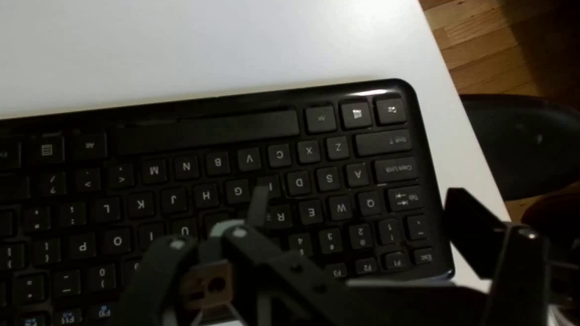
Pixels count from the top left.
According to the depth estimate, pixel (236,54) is 9.8 inches from the camera.
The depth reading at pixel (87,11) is 9.5 inches.
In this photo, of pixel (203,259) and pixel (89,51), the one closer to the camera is pixel (203,259).
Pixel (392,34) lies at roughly 10.3 inches from the camera.
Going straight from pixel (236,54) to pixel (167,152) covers 3.3 inches.
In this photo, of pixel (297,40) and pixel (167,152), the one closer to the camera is pixel (167,152).
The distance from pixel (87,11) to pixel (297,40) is 5.6 inches.
